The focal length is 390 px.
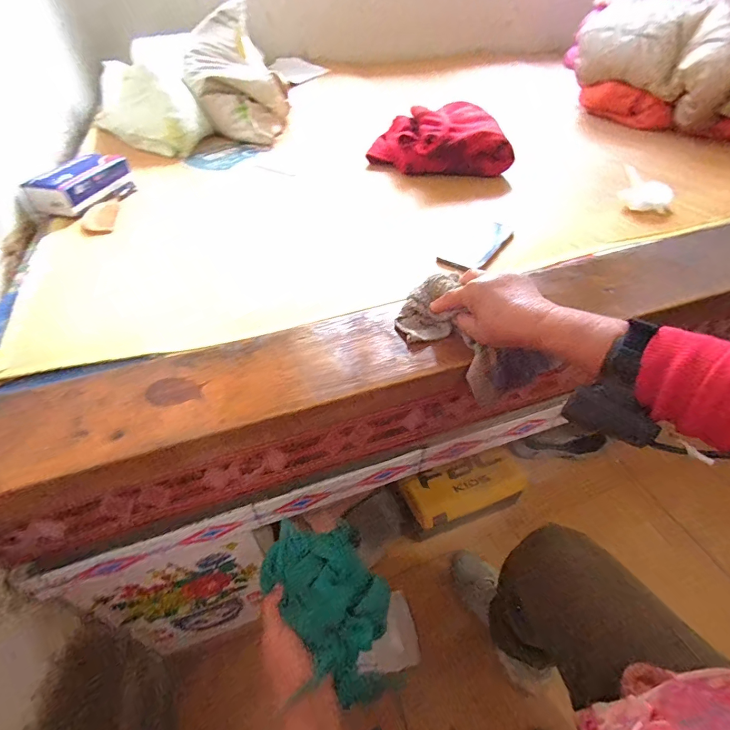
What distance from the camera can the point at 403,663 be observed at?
0.789 m

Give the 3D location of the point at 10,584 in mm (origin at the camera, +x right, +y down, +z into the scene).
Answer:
(-397, 246, 439)

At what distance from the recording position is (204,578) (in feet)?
2.039

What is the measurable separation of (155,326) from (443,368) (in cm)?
47.1

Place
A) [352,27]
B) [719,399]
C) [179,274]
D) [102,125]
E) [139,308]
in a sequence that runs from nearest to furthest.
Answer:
[719,399] < [139,308] < [179,274] < [102,125] < [352,27]

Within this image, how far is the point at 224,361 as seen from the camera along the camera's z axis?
44.4 centimetres

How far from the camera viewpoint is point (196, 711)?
2.490 feet

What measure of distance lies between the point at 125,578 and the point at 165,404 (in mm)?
306

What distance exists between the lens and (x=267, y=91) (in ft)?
3.526

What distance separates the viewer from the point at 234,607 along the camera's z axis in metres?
0.732

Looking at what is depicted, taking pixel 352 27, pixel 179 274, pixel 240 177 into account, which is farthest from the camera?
pixel 352 27

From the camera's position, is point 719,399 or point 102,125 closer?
point 719,399

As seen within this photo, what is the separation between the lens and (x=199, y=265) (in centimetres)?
72.8

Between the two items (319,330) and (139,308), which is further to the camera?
(139,308)

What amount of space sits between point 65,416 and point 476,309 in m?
0.433

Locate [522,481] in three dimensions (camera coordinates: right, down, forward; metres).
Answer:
(0.402, 0.298, 1.000)

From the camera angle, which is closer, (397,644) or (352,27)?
(397,644)

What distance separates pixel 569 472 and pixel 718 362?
2.651 ft

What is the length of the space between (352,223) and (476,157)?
0.301m

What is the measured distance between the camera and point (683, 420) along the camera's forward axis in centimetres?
30.3

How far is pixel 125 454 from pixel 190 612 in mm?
492

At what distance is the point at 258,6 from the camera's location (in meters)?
1.743

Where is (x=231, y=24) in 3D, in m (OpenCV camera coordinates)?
(-0.418, -1.065, 1.227)
